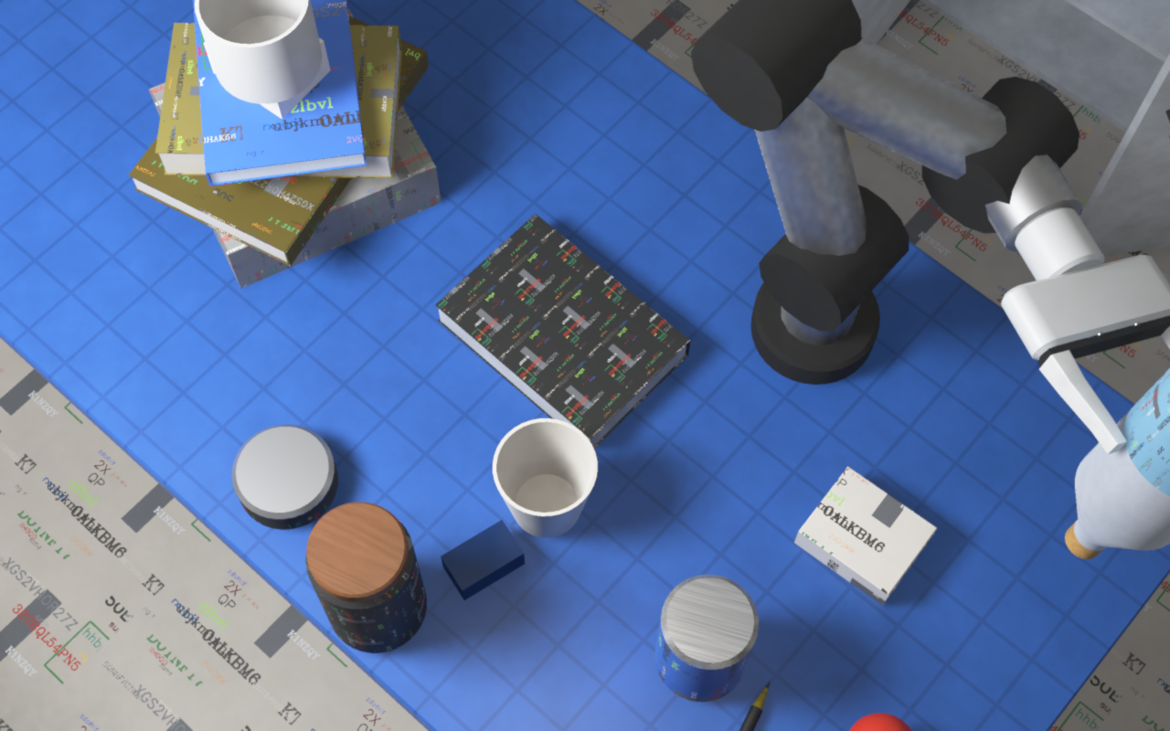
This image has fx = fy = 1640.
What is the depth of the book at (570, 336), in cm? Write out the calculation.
Real span ≈ 18.9 cm
Opposite edges: (484, 261), (642, 399)
Apparent span = √((642 − 484)² + (399 − 261)²) = 210 px
Distance from the camera = focal length × real span / apparent span = 1640 × 18.9 / 210 = 147.6 cm
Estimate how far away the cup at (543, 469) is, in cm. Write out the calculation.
Real span ≈ 9.0 cm
Opposite edges: (517, 523), (567, 423)
Apparent span = √((567 − 517)² + (523 − 423)²) = 112 px
Distance from the camera = focal length × real span / apparent span = 1640 × 9.0 / 112 = 131.8 cm
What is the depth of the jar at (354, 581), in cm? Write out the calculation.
Real span ≈ 7.8 cm
Opposite edges: (316, 594), (417, 560)
Apparent span = √((417 − 316)² + (594 − 560)²) = 107 px
Distance from the camera = focal length × real span / apparent span = 1640 × 7.8 / 107 = 119.6 cm
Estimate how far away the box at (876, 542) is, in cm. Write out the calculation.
Real span ≈ 8.9 cm
Opposite edges: (820, 502), (910, 567)
Apparent span = √((910 − 820)² + (567 − 502)²) = 111 px
Distance from the camera = focal length × real span / apparent span = 1640 × 8.9 / 111 = 131.5 cm
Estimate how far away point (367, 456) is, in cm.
141.0
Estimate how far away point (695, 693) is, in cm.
129.7
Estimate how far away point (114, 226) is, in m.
1.505
